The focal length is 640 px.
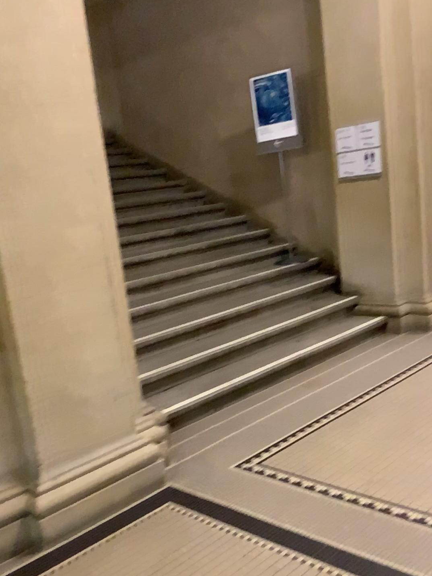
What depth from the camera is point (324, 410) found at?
4031 millimetres

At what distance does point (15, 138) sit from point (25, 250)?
47 cm

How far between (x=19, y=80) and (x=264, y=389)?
2666 mm

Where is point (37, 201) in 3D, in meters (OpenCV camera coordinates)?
(-0.77, -0.37, 2.79)

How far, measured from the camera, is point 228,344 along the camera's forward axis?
15.9ft

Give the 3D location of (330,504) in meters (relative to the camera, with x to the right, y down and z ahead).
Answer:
(0.52, 0.98, 2.86)

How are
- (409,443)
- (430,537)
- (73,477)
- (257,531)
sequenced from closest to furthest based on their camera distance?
(430,537) < (257,531) < (73,477) < (409,443)

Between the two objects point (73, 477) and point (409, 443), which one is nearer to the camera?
point (73, 477)

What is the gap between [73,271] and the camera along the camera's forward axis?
9.63ft

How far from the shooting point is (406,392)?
4183mm

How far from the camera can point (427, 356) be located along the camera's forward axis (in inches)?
193

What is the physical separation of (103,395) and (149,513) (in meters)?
0.60

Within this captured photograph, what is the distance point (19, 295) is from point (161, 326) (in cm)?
229

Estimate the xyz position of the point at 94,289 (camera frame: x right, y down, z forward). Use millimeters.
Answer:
(-570, 9, 3018)

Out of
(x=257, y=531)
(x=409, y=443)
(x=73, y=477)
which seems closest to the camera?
(x=257, y=531)

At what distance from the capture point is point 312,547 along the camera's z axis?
253 centimetres

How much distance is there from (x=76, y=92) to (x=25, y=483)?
69.5 inches

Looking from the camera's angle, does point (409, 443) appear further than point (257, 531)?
Yes

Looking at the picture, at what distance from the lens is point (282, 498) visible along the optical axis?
9.70 feet

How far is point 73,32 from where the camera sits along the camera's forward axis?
117 inches

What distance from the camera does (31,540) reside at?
2765 mm

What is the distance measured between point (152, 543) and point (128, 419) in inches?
28.0
